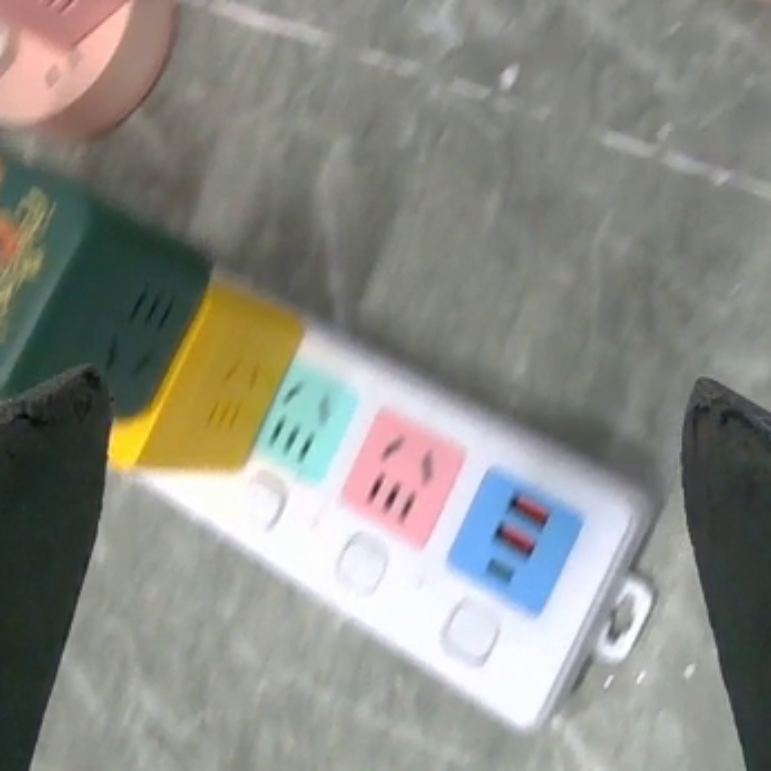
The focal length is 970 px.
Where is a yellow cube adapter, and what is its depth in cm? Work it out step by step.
Location: (197, 428)
Opposite edges: (171, 465), (246, 292)
Size in the image = √((246 − 171)² + (465 − 292)²) = 189 px
Actual size ≈ 5.8 cm
Depth = focal length × actual size ÷ size in the image = 970 × 5.8 ÷ 189 = 29.8 cm
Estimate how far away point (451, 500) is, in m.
0.303
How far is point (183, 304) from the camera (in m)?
0.270
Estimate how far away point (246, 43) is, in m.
0.395
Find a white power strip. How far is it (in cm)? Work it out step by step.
Location: (460, 535)
Opposite edges: (272, 408), (631, 645)
Size in the image = √((631 − 272)² + (645 − 408)²) = 430 px
Actual size ≈ 14.0 cm
Depth = focal length × actual size ÷ size in the image = 970 × 14.0 ÷ 430 = 31.6 cm
